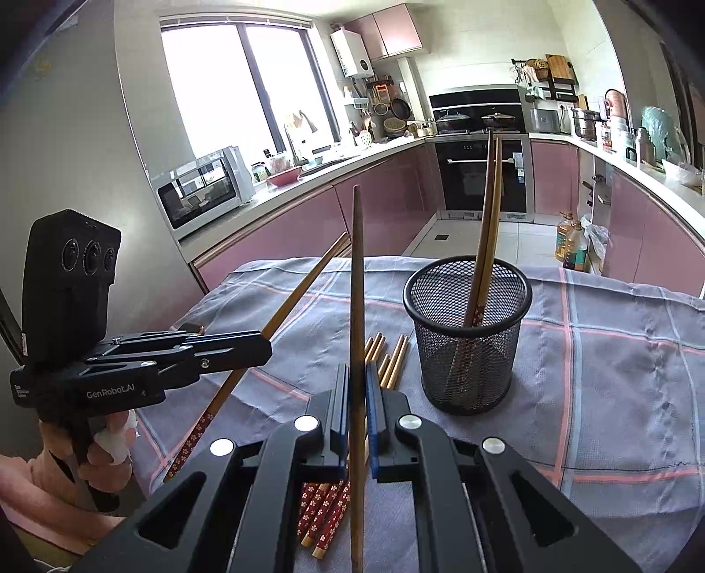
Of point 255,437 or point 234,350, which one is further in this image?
point 255,437

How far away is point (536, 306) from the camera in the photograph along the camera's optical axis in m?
0.243

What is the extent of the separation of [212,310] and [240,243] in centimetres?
41.6

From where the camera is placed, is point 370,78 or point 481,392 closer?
point 481,392

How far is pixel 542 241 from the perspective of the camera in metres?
1.614

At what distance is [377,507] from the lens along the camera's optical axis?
0.148 m

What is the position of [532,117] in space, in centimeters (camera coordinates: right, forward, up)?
(146.0, 143.9, 153.1)

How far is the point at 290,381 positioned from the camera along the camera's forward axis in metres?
0.269

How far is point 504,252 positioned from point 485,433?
1816 millimetres

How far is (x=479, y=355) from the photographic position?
0.150m

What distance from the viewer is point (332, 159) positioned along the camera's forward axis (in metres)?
1.731

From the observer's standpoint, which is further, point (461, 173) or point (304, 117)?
point (461, 173)

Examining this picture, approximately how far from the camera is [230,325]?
1.277 ft

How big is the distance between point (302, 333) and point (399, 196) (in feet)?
5.260

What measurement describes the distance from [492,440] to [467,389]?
0.118 metres

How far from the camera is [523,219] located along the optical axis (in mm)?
1892

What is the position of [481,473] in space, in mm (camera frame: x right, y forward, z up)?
(35, 57, -45)
